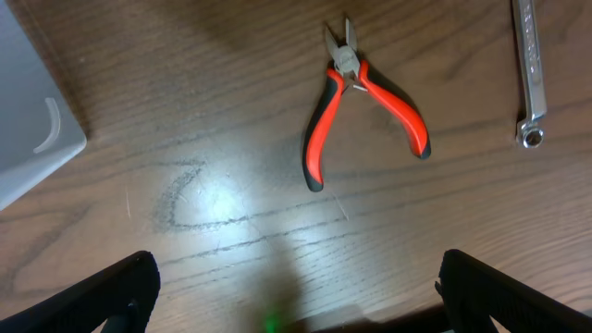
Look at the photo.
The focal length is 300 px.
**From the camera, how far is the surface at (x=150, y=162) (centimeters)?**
It's about 20.3 centimeters away.

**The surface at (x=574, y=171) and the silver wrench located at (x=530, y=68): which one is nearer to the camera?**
That would be the silver wrench located at (x=530, y=68).

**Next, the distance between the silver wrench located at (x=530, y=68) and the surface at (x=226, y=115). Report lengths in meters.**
Straight line: 0.198 meters.

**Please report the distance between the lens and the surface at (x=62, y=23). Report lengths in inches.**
Looks like 6.7 inches.

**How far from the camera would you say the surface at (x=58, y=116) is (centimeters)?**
18.6 centimeters from the camera.

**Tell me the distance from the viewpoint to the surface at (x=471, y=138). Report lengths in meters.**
Depth: 0.216 meters.

